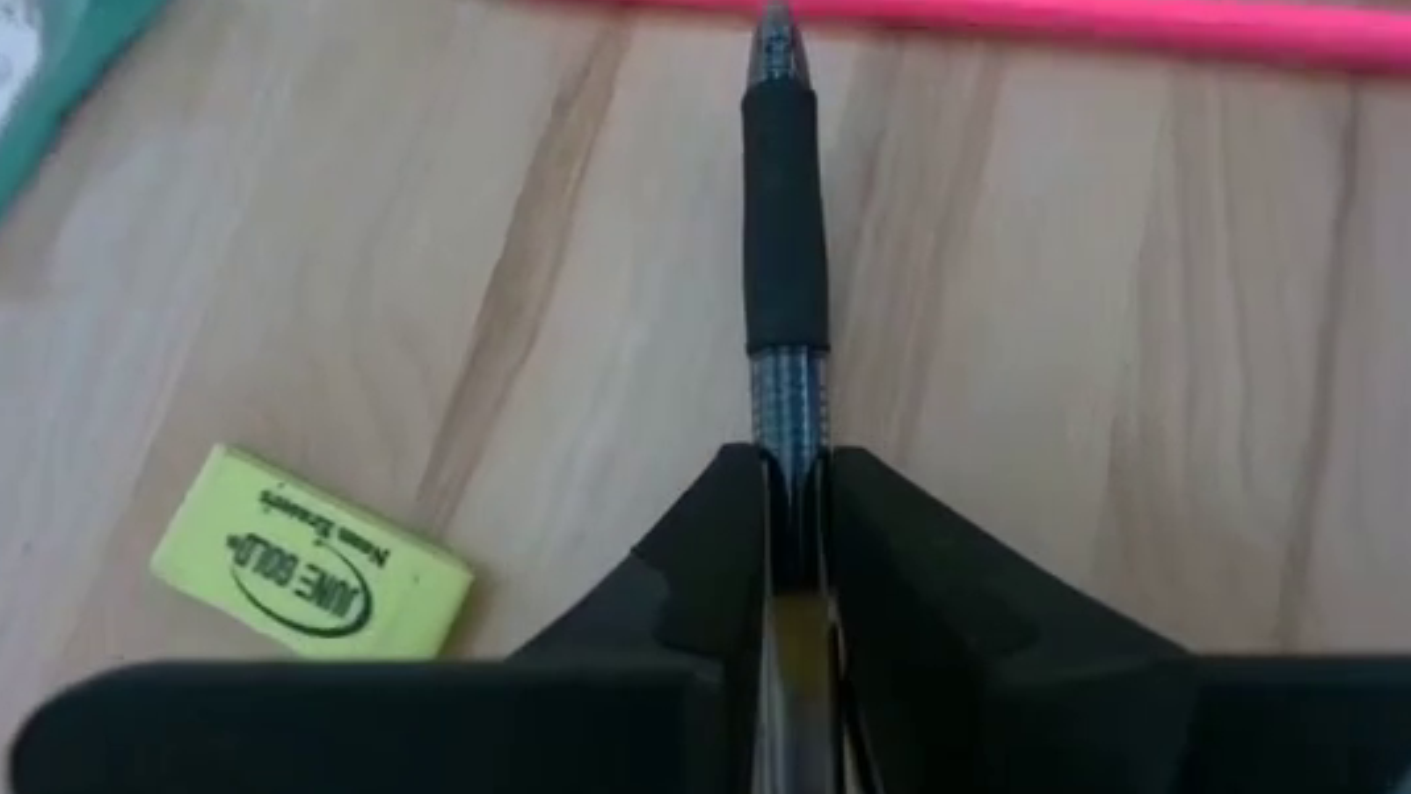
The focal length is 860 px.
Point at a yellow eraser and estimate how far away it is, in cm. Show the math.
Pixel: (307, 584)
Edge pixels: (277, 640), (347, 501)
Span in pixels = √((347 - 277)² + (640 - 501)²) = 156 px
True span ≈ 2.1 cm
Distance from the camera = focal length × true span / span in pixels = 860 × 2.1 / 156 = 11.6 cm
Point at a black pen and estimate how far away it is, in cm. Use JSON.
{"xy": [781, 228], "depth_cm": 11.2}
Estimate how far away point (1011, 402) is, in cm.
11.8
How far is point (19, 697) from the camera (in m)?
0.127
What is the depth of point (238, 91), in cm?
15.1
